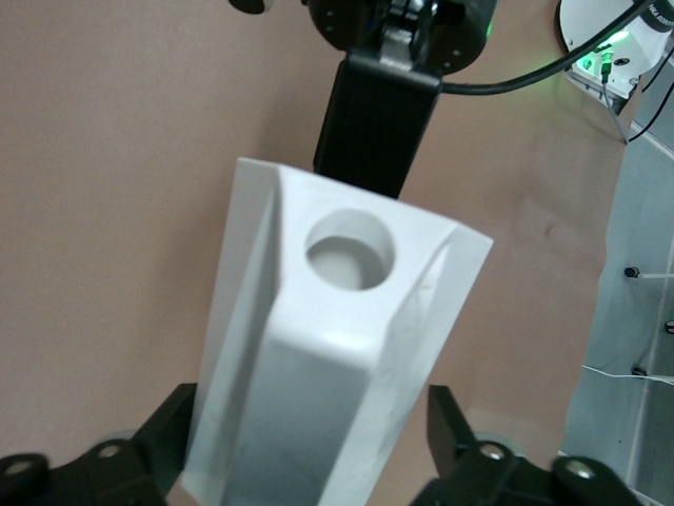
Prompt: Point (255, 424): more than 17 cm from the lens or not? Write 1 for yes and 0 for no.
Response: 0

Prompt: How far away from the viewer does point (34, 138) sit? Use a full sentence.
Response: Looking through the camera, point (34, 138) is about 39.3 cm away.

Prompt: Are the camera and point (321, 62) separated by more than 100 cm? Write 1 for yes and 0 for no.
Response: 0

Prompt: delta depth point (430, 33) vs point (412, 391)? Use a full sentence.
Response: The distance from the camera to point (430, 33) exceeds that to point (412, 391) by 8.2 cm.

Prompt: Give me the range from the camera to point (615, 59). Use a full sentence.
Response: In camera coordinates, point (615, 59) has a depth of 70.9 cm.

